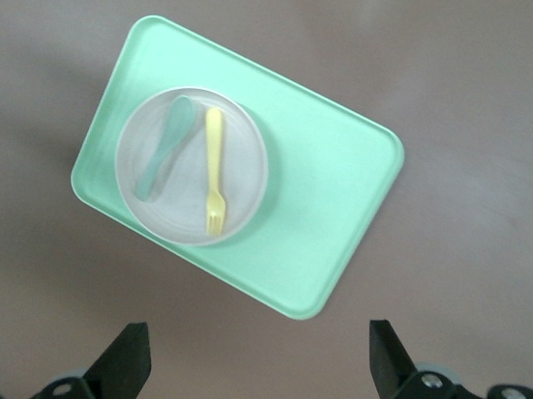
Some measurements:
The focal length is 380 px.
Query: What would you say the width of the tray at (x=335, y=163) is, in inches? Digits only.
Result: 10.6
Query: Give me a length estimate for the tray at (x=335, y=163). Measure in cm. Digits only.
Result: 38.0
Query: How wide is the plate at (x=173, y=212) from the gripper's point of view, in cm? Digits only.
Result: 19.6
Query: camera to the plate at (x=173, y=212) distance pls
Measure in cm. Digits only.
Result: 49.5
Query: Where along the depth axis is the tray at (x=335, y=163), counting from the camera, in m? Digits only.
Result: 0.464
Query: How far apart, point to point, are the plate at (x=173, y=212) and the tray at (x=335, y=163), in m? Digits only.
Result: 0.220
